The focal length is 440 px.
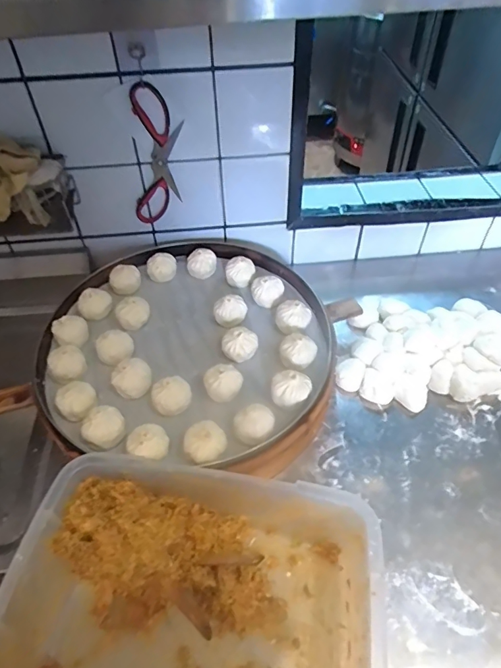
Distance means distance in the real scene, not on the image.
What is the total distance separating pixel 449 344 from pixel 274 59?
575 millimetres

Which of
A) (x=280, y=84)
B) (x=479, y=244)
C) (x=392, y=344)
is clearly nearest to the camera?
(x=280, y=84)

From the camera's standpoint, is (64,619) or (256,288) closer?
(64,619)

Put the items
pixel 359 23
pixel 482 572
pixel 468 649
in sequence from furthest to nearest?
pixel 359 23, pixel 482 572, pixel 468 649

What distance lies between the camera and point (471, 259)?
3.538 feet

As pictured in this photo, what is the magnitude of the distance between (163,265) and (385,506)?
23.03 inches

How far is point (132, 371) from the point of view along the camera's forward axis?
0.699 m

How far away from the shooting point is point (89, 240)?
3.078 ft

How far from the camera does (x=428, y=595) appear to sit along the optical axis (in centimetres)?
58.1

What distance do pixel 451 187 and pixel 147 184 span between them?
0.681 meters

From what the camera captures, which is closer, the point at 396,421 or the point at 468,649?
the point at 468,649

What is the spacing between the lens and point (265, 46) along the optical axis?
0.698 m

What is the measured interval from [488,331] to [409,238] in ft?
0.951

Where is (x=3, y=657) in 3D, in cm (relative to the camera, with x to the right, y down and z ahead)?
(-28.8, 37.8, 51.9)

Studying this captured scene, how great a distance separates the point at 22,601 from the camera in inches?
21.36

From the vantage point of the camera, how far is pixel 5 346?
40.56 inches

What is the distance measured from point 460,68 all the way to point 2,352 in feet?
5.367

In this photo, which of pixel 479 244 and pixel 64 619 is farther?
pixel 479 244

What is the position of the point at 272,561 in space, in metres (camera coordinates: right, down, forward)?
(0.030, 0.313, 0.609)

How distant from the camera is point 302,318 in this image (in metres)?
0.781

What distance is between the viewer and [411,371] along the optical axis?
0.795m

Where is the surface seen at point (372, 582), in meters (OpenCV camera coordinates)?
(0.130, 0.264, 0.473)

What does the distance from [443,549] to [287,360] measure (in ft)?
1.154
